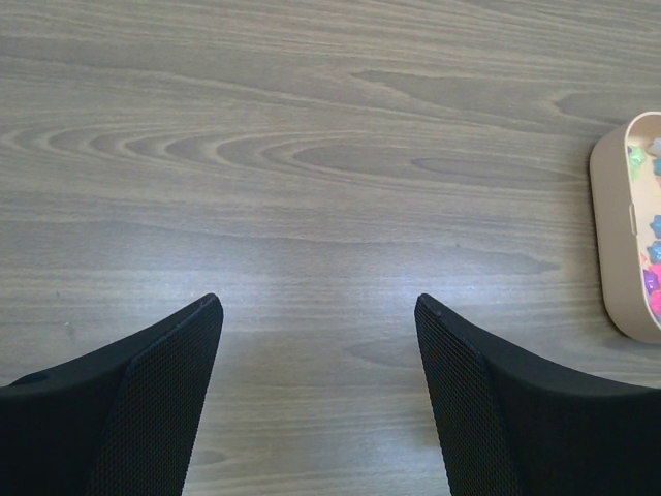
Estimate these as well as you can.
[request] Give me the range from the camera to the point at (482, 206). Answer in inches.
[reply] approx. 13.1in
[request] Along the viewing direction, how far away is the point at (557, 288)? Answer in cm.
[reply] approx. 33.1cm
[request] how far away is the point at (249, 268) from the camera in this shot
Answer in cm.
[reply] approx. 28.8cm
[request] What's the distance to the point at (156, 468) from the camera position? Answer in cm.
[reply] approx. 9.7cm
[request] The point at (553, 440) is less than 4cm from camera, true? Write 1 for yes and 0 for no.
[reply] 0
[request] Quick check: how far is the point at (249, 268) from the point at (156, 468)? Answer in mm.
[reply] approx. 196mm
